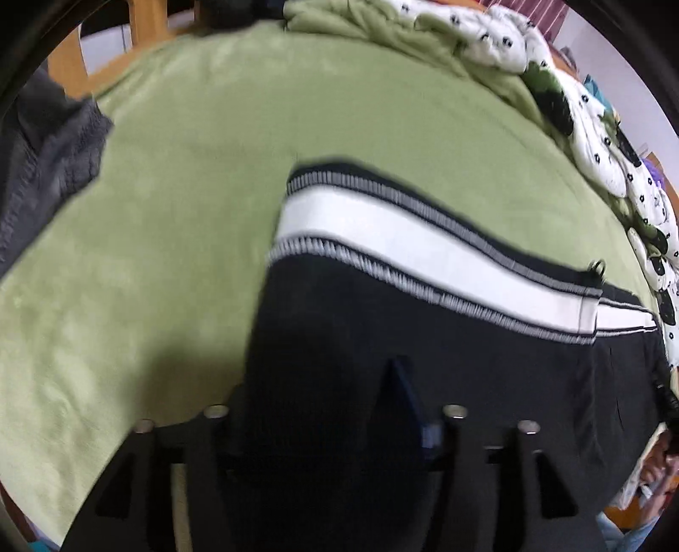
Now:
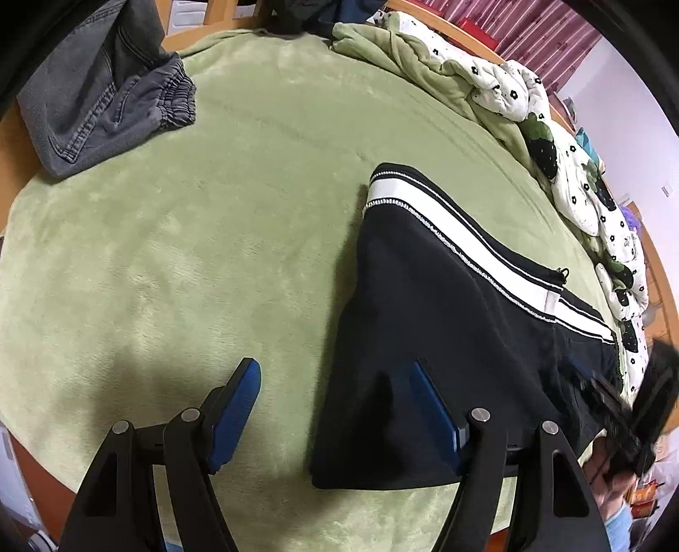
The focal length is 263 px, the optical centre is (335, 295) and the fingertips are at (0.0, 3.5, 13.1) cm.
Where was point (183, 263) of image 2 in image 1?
[83, 376]
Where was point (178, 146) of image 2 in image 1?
[77, 216]
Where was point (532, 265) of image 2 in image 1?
[559, 270]
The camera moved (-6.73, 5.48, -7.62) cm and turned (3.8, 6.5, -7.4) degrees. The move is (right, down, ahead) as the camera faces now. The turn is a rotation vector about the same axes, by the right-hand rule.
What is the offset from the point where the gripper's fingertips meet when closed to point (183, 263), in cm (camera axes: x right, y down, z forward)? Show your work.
Same point in image 1: (83, 376)
Lens distortion: too large to triangulate
Estimated depth ~ 14.9 cm
Right of the camera ~ -9.8 cm
Down from the camera ~ -2.1 cm
Offset = (right, down, depth) - fingertips = (-9.8, -2.1, 14.9) - (0.0, 3.5, 13.1) = (-9.8, -5.6, 1.8) cm
Between the fingers? no
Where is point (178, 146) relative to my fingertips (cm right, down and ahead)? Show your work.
Same point in image 1: (77, 216)
Lens distortion: too large to triangulate
Estimated depth ~ 18.5 cm
Right of the camera ~ -14.7 cm
Down from the camera ~ -14.0 cm
Offset = (right, down, depth) - fingertips = (-14.7, -14.0, 18.5) - (0.0, 3.5, 13.1) = (-14.7, -17.5, 5.4) cm
Between the fingers? no
